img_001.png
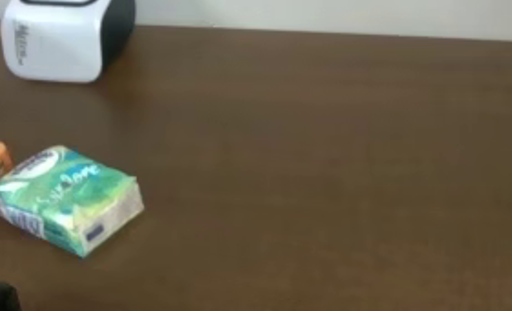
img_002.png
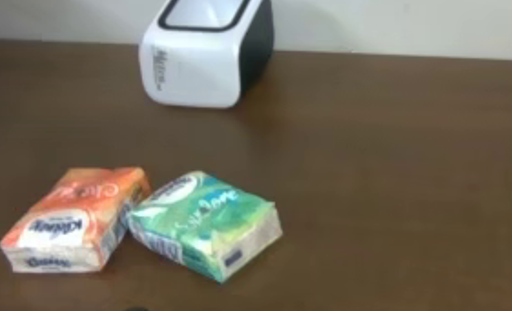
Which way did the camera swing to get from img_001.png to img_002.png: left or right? left
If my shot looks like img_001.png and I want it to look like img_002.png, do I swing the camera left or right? left
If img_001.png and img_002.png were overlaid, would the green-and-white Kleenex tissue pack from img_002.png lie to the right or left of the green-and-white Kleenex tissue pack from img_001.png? right
